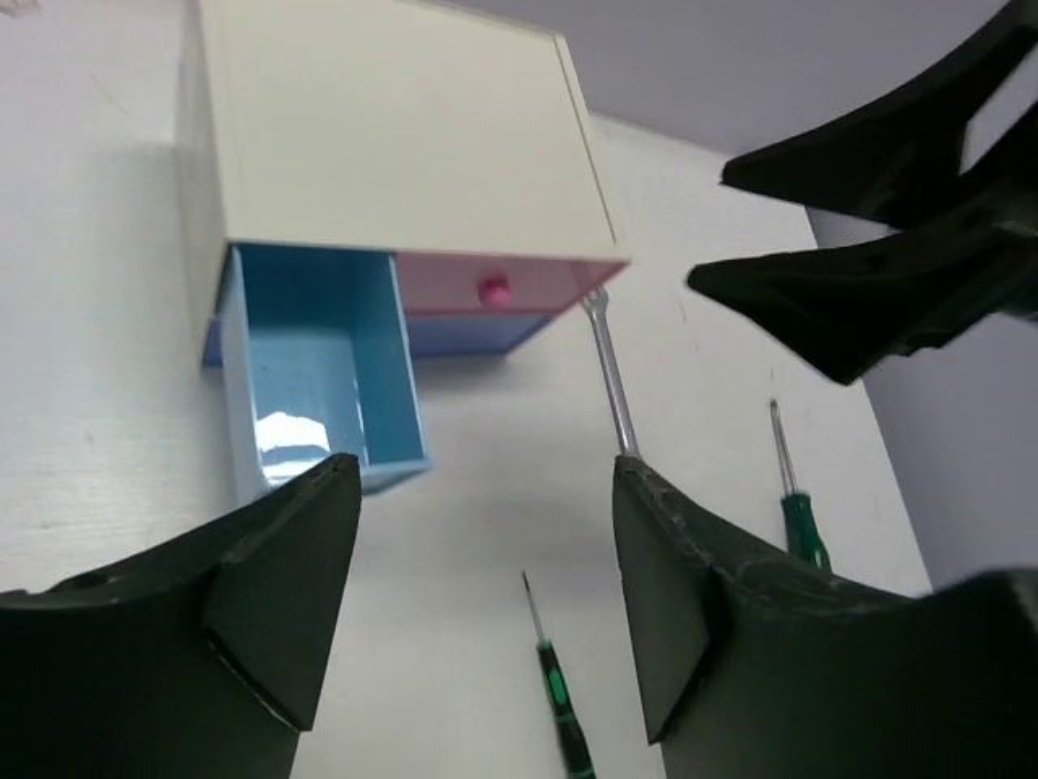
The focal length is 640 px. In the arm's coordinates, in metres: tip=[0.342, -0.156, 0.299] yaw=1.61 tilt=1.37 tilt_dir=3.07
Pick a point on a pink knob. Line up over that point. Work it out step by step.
Pink knob: pixel (495, 291)
Going straight down, the gripper lands at: (261, 607)
Gap right in the picture ≈ 0.079 m
Gap up in the picture ≈ 0.167 m
Picture right, in the arm's axes = (cos(yaw), sin(yaw)) = (cos(1.61), sin(1.61)) = (-0.039, 0.999)
Picture up, in the arm's axes = (-sin(yaw), cos(yaw)) = (-0.999, -0.039)
Move = gap right × picture right + gap up × picture up = 0.079 × (-0.039, 0.999) + 0.167 × (-0.999, -0.039) = (-0.170, 0.072) m
Target = tip + move = (0.342, -0.156) + (-0.170, 0.072) = (0.172, -0.084) m
Length of the move = √((-0.170)² + 0.072²) = 0.185 m
Lined up to begin with (within 0.02 m)? 0.185 ≥ 0.02, so no
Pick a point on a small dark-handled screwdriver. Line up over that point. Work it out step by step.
Small dark-handled screwdriver: pixel (571, 734)
Going straight down, the gripper lands at: (261, 607)
Gap right in the picture ≈ 0.211 m
Gap up in the picture ≈ -0.067 m
Picture right, in the arm's axes = (cos(yaw), sin(yaw)) = (cos(1.61), sin(1.61)) = (-0.039, 0.999)
Picture up, in the arm's axes = (-sin(yaw), cos(yaw)) = (-0.999, -0.039)
Move = gap right × picture right + gap up × picture up = 0.211 × (-0.039, 0.999) + (-0.067) × (-0.999, -0.039) = (0.059, 0.213) m
Target = tip + move = (0.342, -0.156) + (0.059, 0.213) = (0.401, 0.057) m
Length of the move = √(0.059² + 0.213²) = 0.221 m
Lined up to begin with (within 0.02 m)? 0.221 ≥ 0.02, so no
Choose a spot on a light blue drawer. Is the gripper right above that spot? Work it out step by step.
Light blue drawer: pixel (318, 380)
Going straight down, the gripper lands at: (261, 607)
Gap right in the picture ≈ -0.004 m
Gap up in the picture ≈ 0.108 m
Picture right, in the arm's axes = (cos(yaw), sin(yaw)) = (cos(1.61), sin(1.61)) = (-0.039, 0.999)
Picture up, in the arm's axes = (-sin(yaw), cos(yaw)) = (-0.999, -0.039)
Move = gap right × picture right + gap up × picture up = -0.004 × (-0.039, 0.999) + 0.108 × (-0.999, -0.039) = (-0.108, -0.008) m
Target = tip + move = (0.342, -0.156) + (-0.108, -0.008) = (0.234, -0.164) m
Length of the move = √((-0.108)² + (-0.008)²) = 0.108 m
Lined up (within 0.02 m)? 0.108 ≥ 0.02, so no
